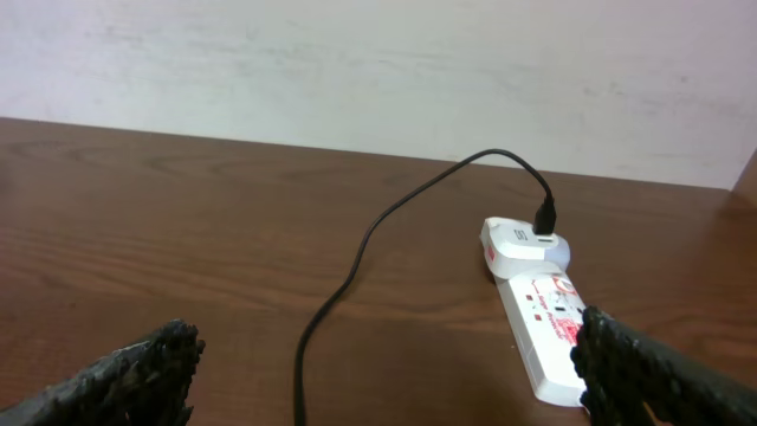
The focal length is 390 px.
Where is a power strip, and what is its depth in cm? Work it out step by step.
Position in the image: (547, 322)
Edge pixels: (515, 220), (580, 399)
Span in the image = sqrt((580 - 515)**2 + (399 - 220)**2) = 190 px
Real span ~ 15.1 cm
Depth = focal length * real span / span in the image = 390 * 15.1 / 190 = 31.0 cm
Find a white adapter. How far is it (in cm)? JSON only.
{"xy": [516, 241], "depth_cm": 33.3}
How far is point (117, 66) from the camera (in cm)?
56.2
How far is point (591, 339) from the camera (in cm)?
8.4
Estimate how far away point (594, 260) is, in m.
0.414
